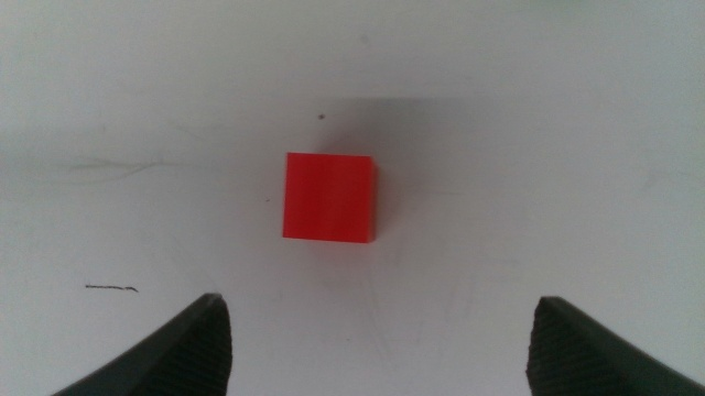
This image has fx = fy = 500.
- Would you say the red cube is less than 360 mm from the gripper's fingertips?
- yes
